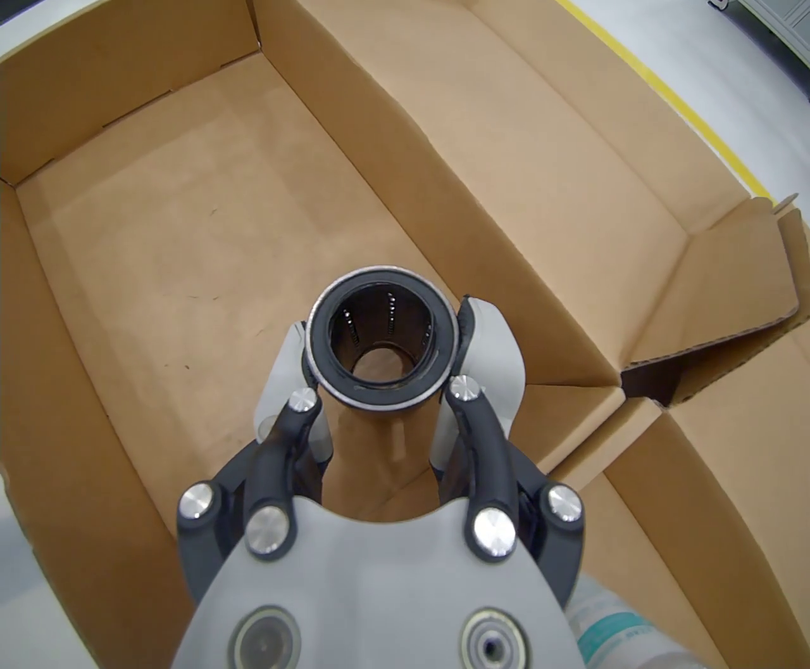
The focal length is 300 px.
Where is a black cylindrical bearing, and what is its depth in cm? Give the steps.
Position in the image: (381, 393)
Edge pixels: (305, 338), (457, 338)
Size in pixels = 457 - 305 = 152 px
Real size ≈ 5.2 cm
Distance = focal length × real size / size in pixels = 300 × 5.2 / 152 = 10.3 cm
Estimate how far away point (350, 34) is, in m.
0.151
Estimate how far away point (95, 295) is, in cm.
17.3
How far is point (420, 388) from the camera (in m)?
0.099
